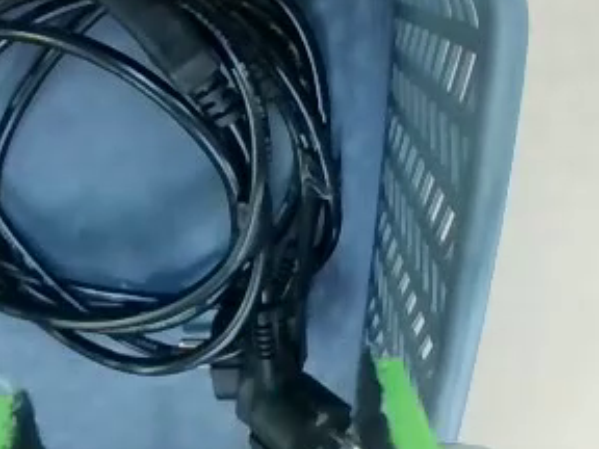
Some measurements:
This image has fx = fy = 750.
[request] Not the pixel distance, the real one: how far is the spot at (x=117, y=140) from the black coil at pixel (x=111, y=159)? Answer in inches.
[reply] 0.3 inches.
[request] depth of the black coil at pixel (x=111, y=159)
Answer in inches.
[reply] 11.2 inches.
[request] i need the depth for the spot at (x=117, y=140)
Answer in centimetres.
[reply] 28.2 centimetres.
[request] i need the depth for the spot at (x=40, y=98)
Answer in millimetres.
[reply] 275 millimetres.
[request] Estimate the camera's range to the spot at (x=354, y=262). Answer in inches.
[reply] 11.9 inches.
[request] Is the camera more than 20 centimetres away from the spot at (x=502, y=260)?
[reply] Yes.
